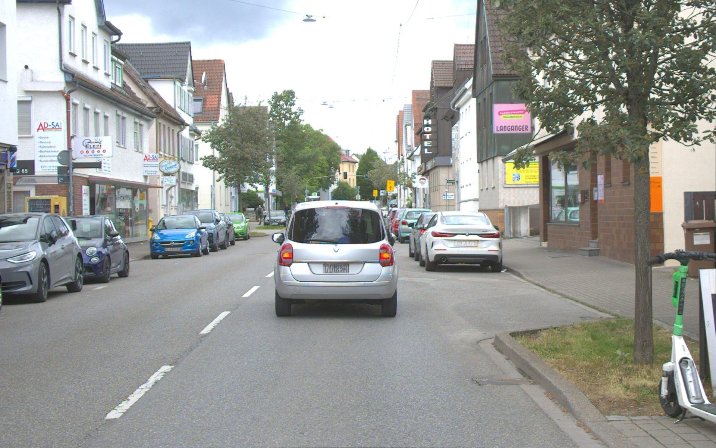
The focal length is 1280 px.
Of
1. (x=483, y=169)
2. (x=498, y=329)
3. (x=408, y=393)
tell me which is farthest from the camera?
(x=483, y=169)

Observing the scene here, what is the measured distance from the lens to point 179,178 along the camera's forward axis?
63.4 metres

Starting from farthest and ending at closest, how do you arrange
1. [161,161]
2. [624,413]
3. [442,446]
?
[161,161] > [624,413] > [442,446]

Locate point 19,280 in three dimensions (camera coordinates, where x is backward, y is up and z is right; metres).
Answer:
(-21.35, -1.02, -5.62)

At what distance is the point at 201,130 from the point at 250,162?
5502 mm

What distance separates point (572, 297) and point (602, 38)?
12.2 m

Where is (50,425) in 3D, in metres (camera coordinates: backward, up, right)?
(-9.17, -1.47, -2.19)

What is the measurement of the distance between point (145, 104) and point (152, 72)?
56.8 ft

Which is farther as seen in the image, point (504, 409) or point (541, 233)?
point (541, 233)

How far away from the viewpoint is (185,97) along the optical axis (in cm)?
7127

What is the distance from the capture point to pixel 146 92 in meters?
63.1

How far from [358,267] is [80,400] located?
21.3 feet

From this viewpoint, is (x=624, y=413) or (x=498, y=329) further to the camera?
(x=498, y=329)

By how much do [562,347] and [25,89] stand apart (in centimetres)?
2508

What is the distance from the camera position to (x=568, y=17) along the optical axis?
12414mm

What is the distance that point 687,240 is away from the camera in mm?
27237

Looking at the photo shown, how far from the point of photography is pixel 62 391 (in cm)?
1097

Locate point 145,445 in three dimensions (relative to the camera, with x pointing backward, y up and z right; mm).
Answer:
(-8253, -1452, -1360)

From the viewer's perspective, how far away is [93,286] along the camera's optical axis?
81.9 ft

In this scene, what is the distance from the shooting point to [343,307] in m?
17.1

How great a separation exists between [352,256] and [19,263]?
756 centimetres

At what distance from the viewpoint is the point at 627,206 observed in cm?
3025

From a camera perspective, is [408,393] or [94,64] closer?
[408,393]
